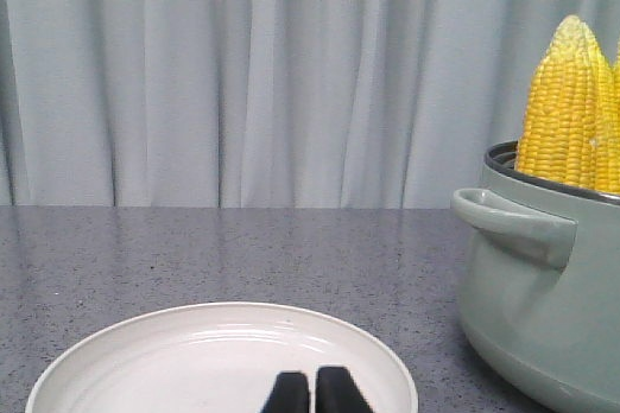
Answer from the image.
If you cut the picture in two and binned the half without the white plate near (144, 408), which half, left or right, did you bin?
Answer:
Right
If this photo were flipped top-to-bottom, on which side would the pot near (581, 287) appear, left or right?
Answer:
Right
